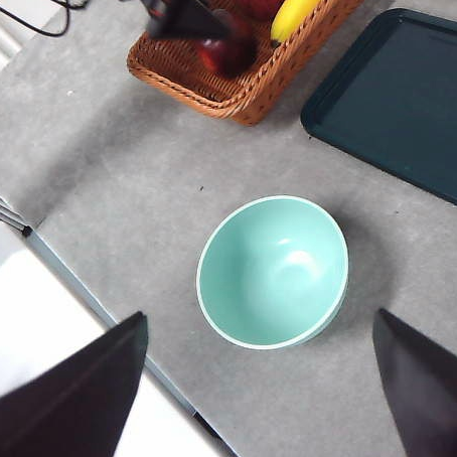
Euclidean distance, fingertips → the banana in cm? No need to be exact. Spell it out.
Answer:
Forty centimetres
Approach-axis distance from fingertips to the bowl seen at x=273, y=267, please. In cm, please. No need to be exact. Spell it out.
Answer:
Twenty-four centimetres
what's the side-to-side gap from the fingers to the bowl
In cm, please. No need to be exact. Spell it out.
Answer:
One centimetre to the right
